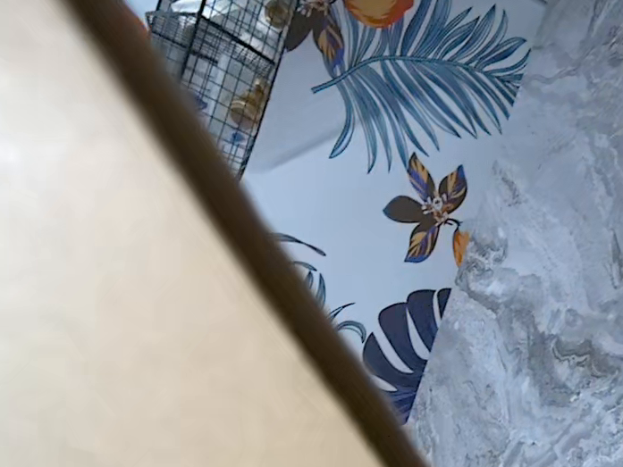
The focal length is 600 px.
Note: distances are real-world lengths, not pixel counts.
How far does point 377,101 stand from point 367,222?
0.14m

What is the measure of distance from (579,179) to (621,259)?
0.12m

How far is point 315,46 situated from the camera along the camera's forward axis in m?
0.75

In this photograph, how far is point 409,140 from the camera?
30.61 inches

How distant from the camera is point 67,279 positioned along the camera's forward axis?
0.219 ft

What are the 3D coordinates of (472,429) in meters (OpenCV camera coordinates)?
(0.164, 0.187, 0.577)

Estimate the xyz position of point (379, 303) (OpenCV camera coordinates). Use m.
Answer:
(0.092, 0.086, 0.781)

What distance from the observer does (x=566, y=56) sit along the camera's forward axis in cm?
64.8

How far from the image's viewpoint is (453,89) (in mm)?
783

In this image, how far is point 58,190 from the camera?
0.196ft

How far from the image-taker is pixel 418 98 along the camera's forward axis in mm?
776

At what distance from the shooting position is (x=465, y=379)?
2.062 ft

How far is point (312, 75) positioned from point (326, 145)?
0.247 ft

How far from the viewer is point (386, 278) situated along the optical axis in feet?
2.56

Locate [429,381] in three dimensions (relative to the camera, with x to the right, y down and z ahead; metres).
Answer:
(0.146, 0.170, 0.712)
